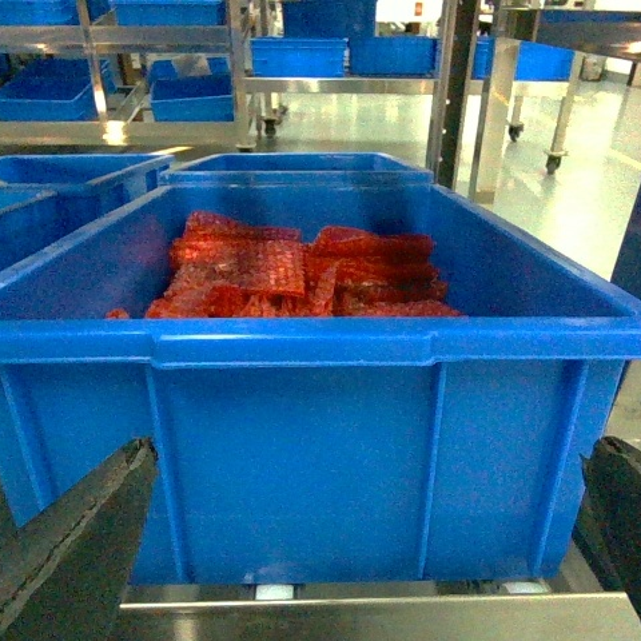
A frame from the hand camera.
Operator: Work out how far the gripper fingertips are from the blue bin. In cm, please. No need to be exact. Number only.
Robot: 13
